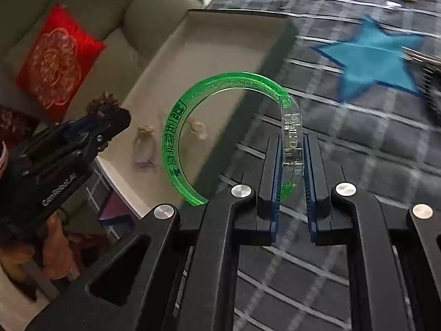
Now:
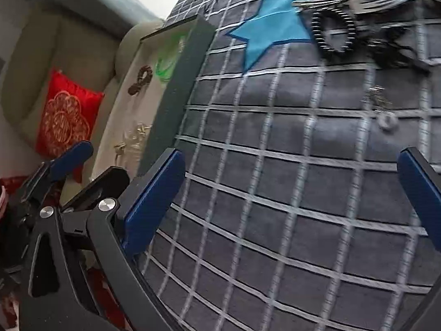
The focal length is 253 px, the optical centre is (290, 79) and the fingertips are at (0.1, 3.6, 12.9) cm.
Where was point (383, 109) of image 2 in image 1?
out of view
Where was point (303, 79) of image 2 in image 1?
[410, 131]
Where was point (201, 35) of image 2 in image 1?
[286, 40]
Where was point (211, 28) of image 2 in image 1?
[293, 34]
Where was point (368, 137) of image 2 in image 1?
out of view
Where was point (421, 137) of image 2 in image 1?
out of view
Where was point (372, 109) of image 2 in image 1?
out of view
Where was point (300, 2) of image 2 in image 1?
[410, 50]
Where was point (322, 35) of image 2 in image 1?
[431, 94]
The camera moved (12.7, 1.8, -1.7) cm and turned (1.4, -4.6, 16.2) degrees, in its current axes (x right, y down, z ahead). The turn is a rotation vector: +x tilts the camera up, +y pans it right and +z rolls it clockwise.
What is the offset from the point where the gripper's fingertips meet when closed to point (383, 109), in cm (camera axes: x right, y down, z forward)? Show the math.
Same point in image 1: out of view, so can't triangulate
Estimated depth ≈ 17.0 cm
Right of the camera ≈ 6.6 cm
Down from the camera ≈ 2.1 cm
From the fingertips = (right, down, depth) - fingertips = (6.6, 2.1, 17.0) - (0.1, 3.6, 12.9) = (6.5, -1.5, 4.1) cm
Between the fingers? no
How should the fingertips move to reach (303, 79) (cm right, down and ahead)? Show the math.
Same point in image 1: (410, 131)
Lens distortion: too large to triangulate
Estimated depth ≈ 22.0 cm
Right of the camera = (x - centre x) · depth / focal length = (303 - 290) · 22.0 / 253 = 1.1 cm
Down from the camera = (y - centre y) · depth / focal length = (79 - 79) · 22.0 / 253 = 0.0 cm
From the fingertips = (right, down, depth) - fingertips = (1.1, 0.0, 22.0) - (0.1, 3.6, 12.9) = (1.0, -3.6, 9.1) cm
Between the fingers? no
